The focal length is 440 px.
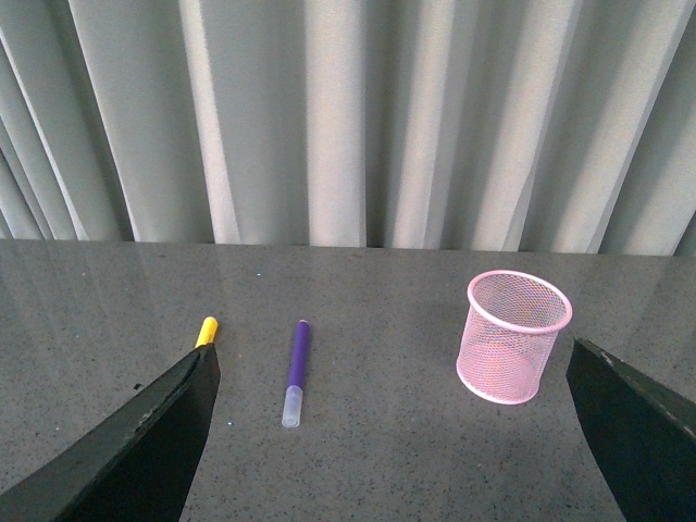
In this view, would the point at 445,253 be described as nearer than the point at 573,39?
No

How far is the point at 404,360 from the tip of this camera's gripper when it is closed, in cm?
36.5

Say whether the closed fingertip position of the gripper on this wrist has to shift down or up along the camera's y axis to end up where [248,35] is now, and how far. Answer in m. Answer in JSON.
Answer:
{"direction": "up", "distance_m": 0.300}

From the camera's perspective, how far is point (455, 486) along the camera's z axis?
1.101ft

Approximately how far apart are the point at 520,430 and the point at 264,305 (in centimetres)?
31.4

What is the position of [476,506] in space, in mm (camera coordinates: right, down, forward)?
(97, 179, 322)

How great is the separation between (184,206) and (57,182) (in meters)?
0.173

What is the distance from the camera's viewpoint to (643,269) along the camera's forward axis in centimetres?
63.8

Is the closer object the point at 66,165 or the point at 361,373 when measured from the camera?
the point at 361,373

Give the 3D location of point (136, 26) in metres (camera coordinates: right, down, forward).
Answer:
(-0.254, -0.289, 0.516)

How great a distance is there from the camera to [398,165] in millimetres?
620

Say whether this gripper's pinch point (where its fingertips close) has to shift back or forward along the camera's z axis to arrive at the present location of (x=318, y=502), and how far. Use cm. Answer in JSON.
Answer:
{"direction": "forward", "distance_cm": 22.1}

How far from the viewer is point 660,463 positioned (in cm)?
7.4

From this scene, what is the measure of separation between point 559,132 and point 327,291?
15.72 inches

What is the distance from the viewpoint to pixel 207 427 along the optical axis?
9.5 cm

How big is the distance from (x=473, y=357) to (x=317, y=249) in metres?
0.327

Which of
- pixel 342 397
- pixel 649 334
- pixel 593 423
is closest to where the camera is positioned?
pixel 593 423

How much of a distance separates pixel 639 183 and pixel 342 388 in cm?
54.9

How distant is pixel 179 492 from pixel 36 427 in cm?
38.7

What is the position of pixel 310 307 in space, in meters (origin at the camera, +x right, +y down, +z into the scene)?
(-0.046, 0.049, 0.534)

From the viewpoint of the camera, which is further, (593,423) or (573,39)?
(573,39)

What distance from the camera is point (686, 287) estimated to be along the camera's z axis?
0.596 m

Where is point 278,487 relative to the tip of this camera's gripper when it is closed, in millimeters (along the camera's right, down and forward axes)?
(-62, 148, 231)

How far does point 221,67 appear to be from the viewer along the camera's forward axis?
51.8cm

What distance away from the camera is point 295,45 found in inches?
21.40

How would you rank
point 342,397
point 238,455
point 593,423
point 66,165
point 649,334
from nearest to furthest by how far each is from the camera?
1. point 593,423
2. point 238,455
3. point 342,397
4. point 649,334
5. point 66,165

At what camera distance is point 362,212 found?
2.125 ft
